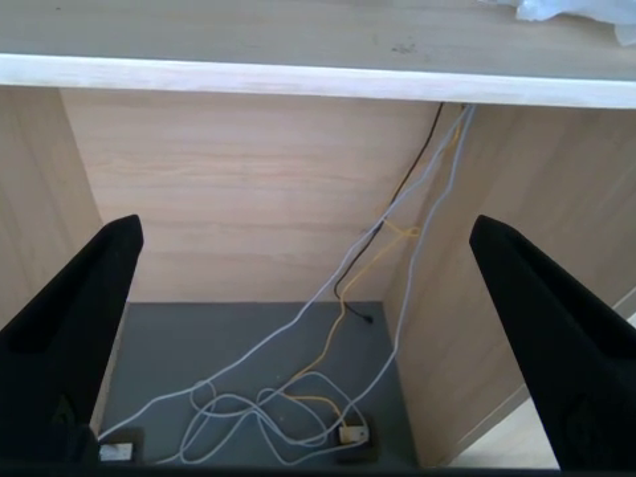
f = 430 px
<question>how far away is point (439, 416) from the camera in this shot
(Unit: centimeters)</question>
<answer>Roughly 95.2 centimeters from the viewpoint.</answer>
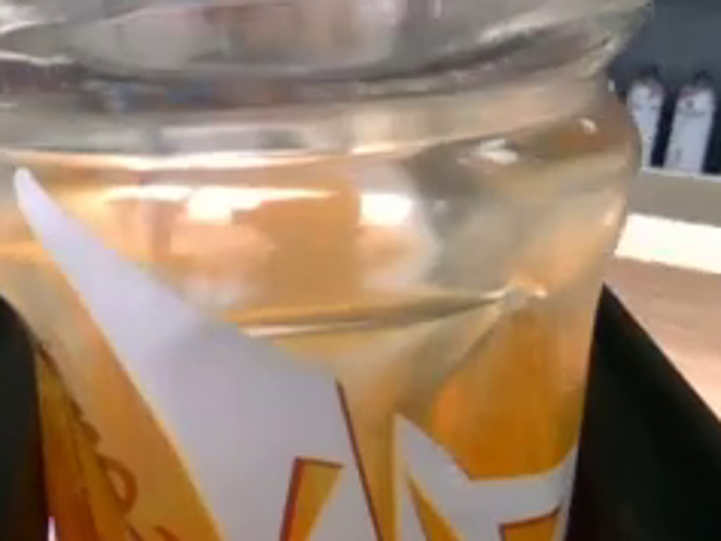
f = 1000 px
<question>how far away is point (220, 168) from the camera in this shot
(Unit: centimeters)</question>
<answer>Roughly 7.7 centimeters from the viewpoint.</answer>
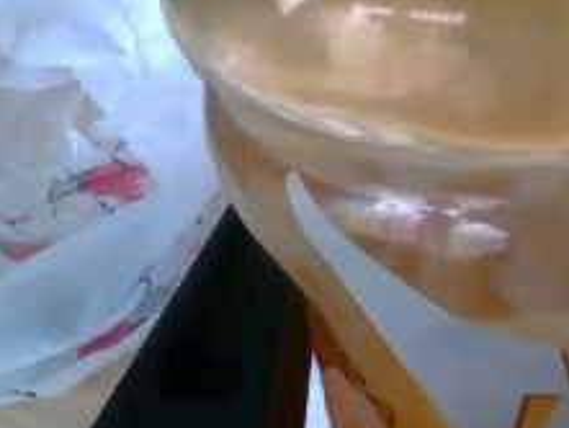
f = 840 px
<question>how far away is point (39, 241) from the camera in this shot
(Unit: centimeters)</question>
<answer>Roughly 46.2 centimeters from the viewpoint.</answer>
